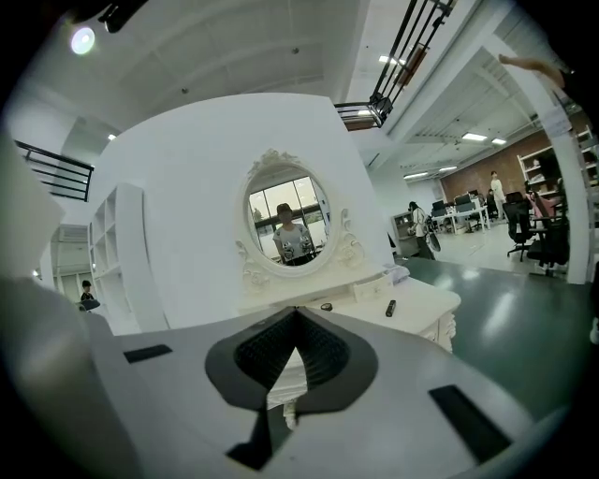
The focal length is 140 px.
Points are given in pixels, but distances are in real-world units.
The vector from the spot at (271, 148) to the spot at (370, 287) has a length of eighty-eight centimetres.
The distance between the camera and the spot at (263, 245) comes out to seventy-six centimetres.
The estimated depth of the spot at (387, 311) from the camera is thirty-eight centimetres.
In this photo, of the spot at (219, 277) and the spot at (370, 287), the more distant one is the spot at (219, 277).
